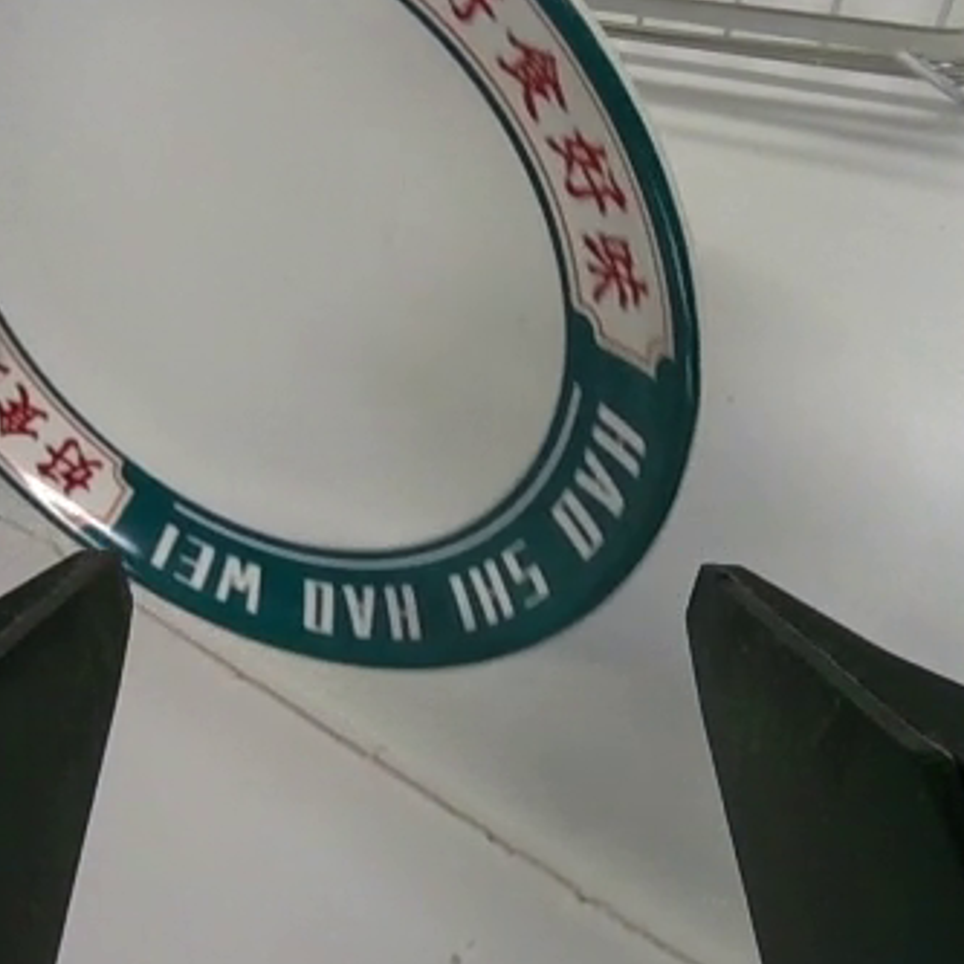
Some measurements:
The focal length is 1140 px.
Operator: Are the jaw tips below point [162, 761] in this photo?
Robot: No
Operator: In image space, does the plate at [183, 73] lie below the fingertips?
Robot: No
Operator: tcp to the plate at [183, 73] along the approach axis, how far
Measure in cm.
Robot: About 9.0 centimeters
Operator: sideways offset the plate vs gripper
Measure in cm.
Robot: 3.7 centimeters left
